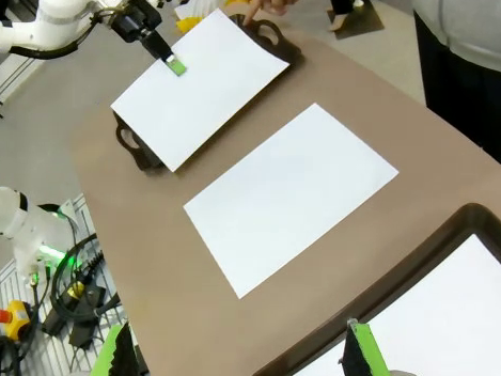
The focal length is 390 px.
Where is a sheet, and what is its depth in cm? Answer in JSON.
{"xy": [284, 196], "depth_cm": 59.1}
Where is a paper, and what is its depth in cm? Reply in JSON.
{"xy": [173, 111], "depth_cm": 71.9}
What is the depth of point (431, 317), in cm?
41.6
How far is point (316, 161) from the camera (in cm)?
59.3
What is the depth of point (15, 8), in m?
3.05
